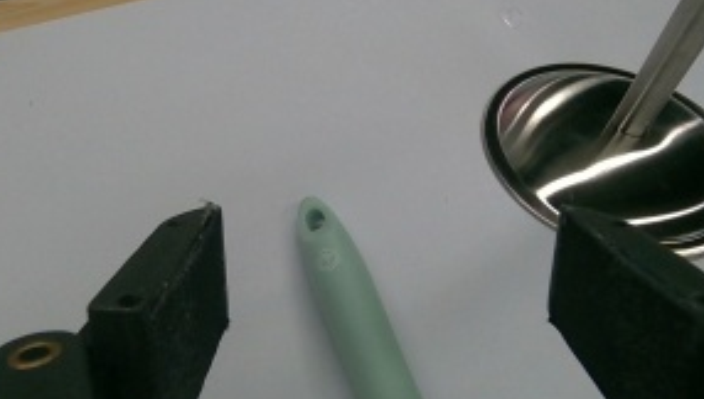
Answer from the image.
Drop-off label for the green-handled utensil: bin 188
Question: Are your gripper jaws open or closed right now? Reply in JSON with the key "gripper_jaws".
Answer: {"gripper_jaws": "open"}

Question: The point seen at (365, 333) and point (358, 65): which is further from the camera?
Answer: The farther one is point (358, 65).

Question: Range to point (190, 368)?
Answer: Approximately 8.1 cm.

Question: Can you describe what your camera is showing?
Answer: Two dark gripper jaws are spread apart above a pale green handle with a hole in its end, with a shiny round metal object and a metal rod at the upper right.

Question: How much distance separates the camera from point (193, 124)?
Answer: 30.0 cm.

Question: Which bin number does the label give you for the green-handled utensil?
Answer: The label says bin 188.

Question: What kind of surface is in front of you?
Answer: It is a plain, flat, pale whitish-grey surface.

